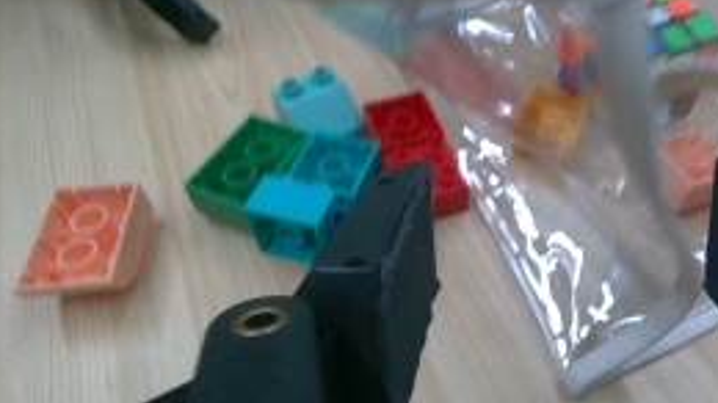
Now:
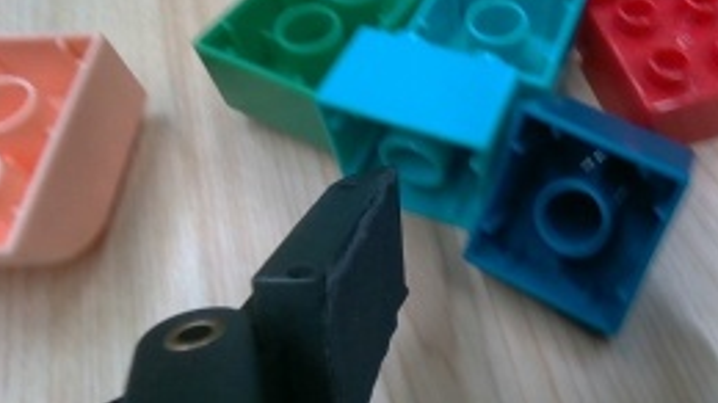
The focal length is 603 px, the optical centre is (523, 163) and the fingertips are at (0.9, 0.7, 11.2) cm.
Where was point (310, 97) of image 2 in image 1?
[240, 208]
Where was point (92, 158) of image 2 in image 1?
[134, 241]
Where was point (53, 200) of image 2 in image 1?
[122, 259]
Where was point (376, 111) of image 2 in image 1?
[271, 213]
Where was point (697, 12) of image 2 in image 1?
[434, 155]
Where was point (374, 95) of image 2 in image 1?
[270, 205]
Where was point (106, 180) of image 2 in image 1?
[139, 252]
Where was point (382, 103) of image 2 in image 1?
[273, 209]
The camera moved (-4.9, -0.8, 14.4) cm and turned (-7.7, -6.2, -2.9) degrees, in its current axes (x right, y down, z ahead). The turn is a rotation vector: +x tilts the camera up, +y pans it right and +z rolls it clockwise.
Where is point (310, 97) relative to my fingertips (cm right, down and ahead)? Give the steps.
Same point in image 1: (240, 208)
Lens distortion: small, but there's too little parallax to triangulate reliably
Depth ≈ 11.3 cm
Right of the camera = (x − centre x) × depth ÷ focal length = (310 − 523) × 11.3 ÷ 603 = -4.0 cm
Down from the camera = (y − centre y) × depth ÷ focal length = (97 − 163) × 11.3 ÷ 603 = -1.2 cm
Offset = (right, down, depth) − fingertips = (-4.0, -1.2, 11.3) − (0.9, 0.7, 11.2) = (-4.9, -1.9, 0.1) cm
Between the fingers? maybe
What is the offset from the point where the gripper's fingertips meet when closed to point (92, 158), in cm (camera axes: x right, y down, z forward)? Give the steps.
Same point in image 1: (134, 241)
Lens distortion: small
With the camera's turn undone = (134, 241) rotated by (7.7, 6.2, 2.9) degrees = (221, 140)
Disparity in x = 221 − 92 = 129 px
Pixels from centre = 221 − 523 = -302 px
Depth = (focal length × move right − pixels from centre × move ahead) ÷ disparity = (603 × (-4.9) − (-302) × 14.4) ÷ 129 = (-2954.7 − (-4348.8)) ÷ 129 = 1394.1 ÷ 129 = 10.8 cm
Right of the camera = (x − centre x) × depth ÷ focal length = (92 − 523) × 10.8 ÷ 603 = -7.7 cm
Down from the camera = (y − centre y) × depth ÷ focal length = (158 − 163) × 10.8 ÷ 603 = -0.1 cm
Offset = (right, down, depth) − fingertips = (-7.7, -0.1, 10.8) − (0.9, 0.7, 11.2) = (-8.6, -0.8, -0.4) cm
Between the fingers? no
